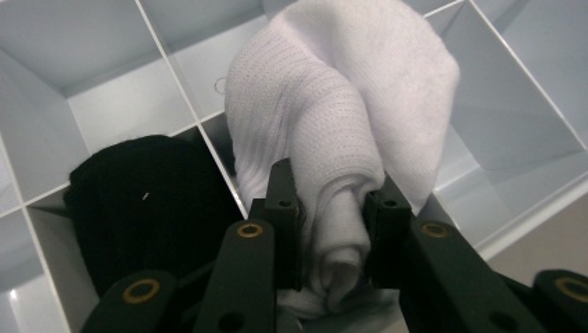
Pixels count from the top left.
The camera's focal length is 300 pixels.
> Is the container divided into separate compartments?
Yes, thin walls split it into several compartments.
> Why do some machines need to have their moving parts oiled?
Oil reduces friction, so the parts move smoothly and wear out more slowly.
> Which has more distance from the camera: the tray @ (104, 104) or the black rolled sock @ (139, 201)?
The tray.
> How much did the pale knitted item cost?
I can't tell its price from the photo.
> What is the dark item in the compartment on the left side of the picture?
It looks like a folded or rolled black sock.
